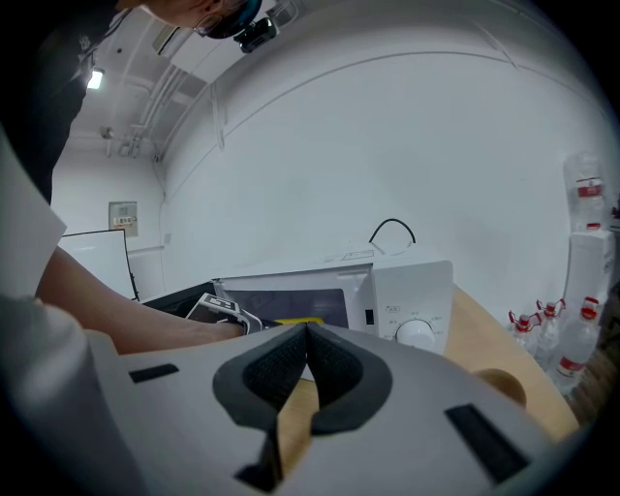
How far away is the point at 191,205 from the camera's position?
1226 millimetres

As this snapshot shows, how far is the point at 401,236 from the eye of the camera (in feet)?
1.910

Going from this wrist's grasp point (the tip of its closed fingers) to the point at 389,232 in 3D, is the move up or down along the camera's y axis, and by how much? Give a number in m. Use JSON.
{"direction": "up", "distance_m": 0.124}

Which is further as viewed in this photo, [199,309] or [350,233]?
[350,233]

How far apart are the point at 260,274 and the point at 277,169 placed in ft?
2.456

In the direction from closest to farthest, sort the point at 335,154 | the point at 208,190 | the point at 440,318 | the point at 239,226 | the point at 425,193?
the point at 440,318
the point at 425,193
the point at 335,154
the point at 239,226
the point at 208,190

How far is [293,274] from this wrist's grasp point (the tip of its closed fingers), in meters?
0.104

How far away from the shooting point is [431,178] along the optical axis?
1.612ft

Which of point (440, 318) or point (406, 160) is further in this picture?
point (406, 160)

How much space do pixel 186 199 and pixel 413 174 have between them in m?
1.952

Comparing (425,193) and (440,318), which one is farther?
(425,193)

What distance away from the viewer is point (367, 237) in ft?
2.103

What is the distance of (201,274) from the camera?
1280 mm

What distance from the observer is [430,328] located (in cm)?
11.2

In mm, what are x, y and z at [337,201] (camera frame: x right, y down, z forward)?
(131, -224, 674)

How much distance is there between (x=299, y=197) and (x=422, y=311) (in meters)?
0.734

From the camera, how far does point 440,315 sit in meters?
0.108

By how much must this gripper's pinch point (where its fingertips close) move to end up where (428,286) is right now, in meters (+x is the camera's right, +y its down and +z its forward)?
(0.117, -0.018, 0.005)

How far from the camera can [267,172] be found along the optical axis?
80.9 cm

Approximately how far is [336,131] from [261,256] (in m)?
0.834

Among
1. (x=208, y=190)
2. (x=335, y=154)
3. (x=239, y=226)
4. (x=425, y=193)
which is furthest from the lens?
(x=208, y=190)

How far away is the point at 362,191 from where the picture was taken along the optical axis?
0.621 m

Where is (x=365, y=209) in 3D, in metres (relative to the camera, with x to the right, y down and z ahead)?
(0.252, -0.178, 0.628)

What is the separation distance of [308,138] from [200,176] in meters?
1.131

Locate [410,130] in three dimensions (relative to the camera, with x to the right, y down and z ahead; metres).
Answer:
(0.462, -0.548, 0.485)

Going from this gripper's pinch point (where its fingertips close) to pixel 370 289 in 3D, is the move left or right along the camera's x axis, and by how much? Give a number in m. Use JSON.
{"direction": "right", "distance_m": 0.078}

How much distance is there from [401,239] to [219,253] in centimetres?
125.5
